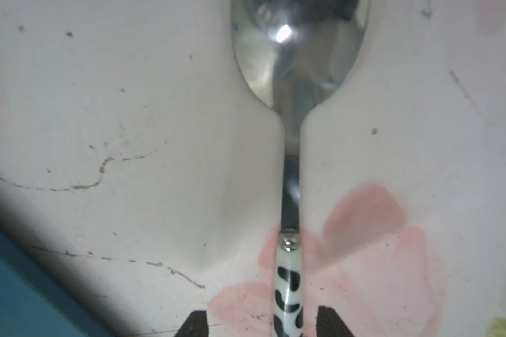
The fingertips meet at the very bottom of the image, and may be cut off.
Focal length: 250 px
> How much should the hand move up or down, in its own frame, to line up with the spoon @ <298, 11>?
9.7 centimeters up
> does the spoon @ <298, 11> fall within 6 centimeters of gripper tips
no
